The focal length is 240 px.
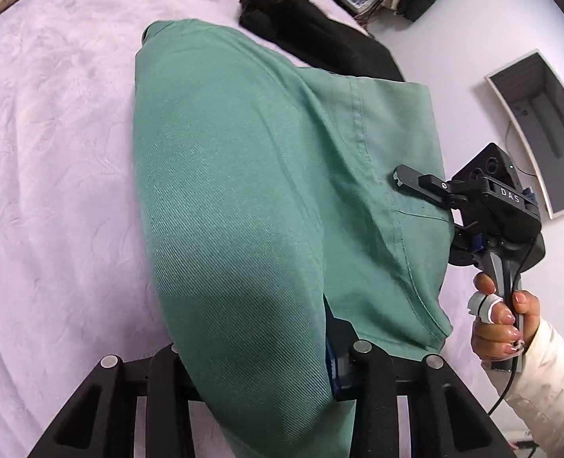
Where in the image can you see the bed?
(44, 173)

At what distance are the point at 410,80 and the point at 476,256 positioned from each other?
1.43 metres

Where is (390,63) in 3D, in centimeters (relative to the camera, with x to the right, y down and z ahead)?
(25.8, -38.9, 43.7)

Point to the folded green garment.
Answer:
(238,212)

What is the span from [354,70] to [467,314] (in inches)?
19.33

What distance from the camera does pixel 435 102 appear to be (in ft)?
3.27

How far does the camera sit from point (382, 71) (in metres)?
0.38

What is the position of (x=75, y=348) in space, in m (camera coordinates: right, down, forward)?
(-0.137, 0.079, 0.104)

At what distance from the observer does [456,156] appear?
935 millimetres

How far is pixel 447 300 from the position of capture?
0.33 m

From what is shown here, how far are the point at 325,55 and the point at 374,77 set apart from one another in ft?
0.33

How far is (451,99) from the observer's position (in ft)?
3.01

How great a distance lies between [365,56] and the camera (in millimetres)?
358

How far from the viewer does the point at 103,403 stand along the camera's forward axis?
0.04 metres

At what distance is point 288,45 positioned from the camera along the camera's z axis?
0.29 metres

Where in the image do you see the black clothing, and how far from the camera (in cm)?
(309, 34), 27.1 cm
